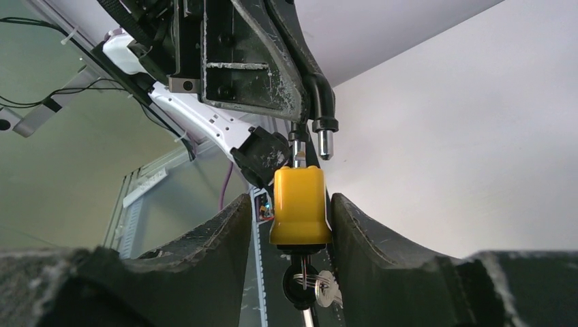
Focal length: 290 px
[INFO] point x=32, y=304 or point x=516, y=238 in front: point x=32, y=304
[INFO] viewer distance to point x=271, y=279: 47cm
[INFO] point x=298, y=80 z distance from camera: 13cm
[INFO] measured distance point x=392, y=121 to point x=32, y=304: 58cm
[INFO] depth reading for point x=103, y=18: 57cm
[INFO] point x=392, y=121 camera range: 56cm
[INFO] estimated depth of point x=549, y=103: 44cm
[INFO] measured distance point x=103, y=18 to point x=549, y=103: 80cm
